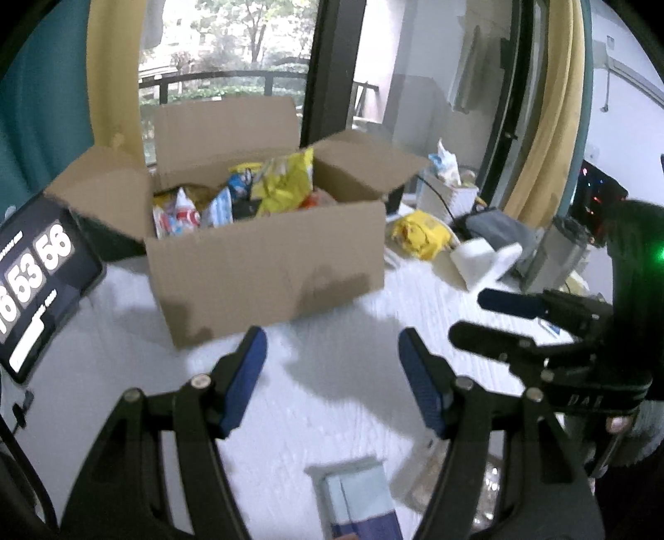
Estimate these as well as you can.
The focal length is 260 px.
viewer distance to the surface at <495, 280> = 0.40 metres
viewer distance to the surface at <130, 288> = 0.29 metres
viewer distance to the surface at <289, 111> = 0.41 metres
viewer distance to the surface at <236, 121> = 0.37 metres
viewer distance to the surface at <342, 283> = 0.30 metres
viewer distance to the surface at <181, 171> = 0.35 metres
